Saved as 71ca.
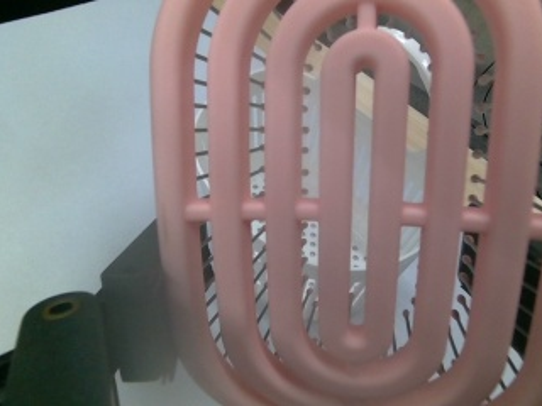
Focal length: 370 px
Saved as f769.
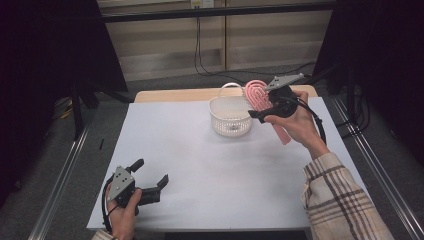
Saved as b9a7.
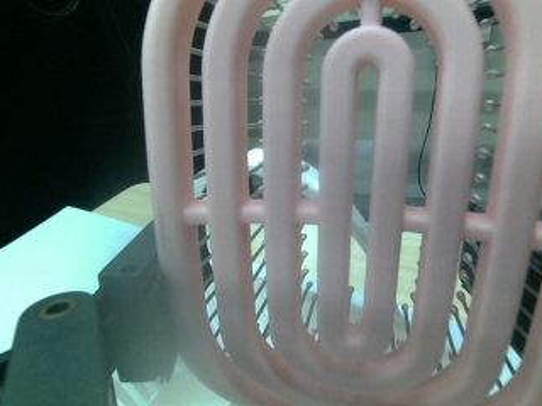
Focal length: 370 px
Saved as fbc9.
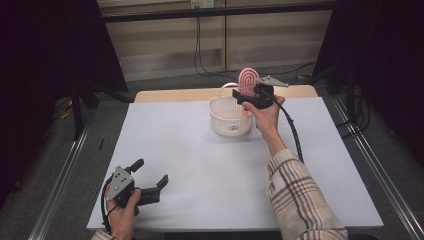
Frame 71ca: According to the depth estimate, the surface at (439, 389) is 7 cm from the camera.
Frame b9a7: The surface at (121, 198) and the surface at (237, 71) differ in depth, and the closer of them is the surface at (237, 71).
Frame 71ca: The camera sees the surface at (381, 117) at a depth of 6 cm.
